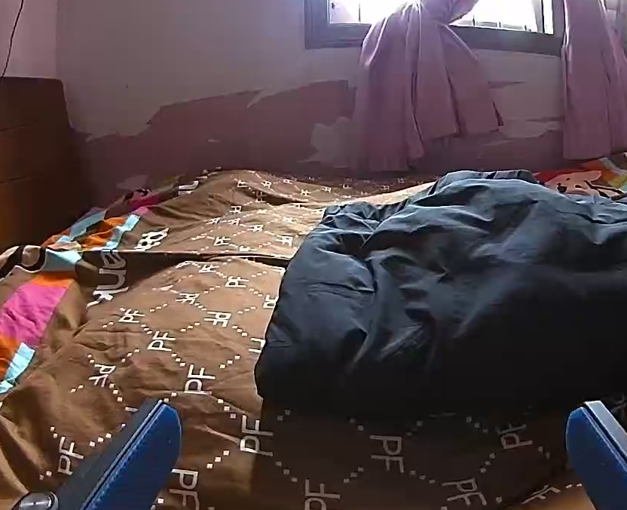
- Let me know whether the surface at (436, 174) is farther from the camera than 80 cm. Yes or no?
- yes
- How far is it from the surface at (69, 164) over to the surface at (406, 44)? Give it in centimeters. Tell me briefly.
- ~119 cm
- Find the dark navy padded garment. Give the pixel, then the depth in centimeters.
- (503, 291), 34 cm
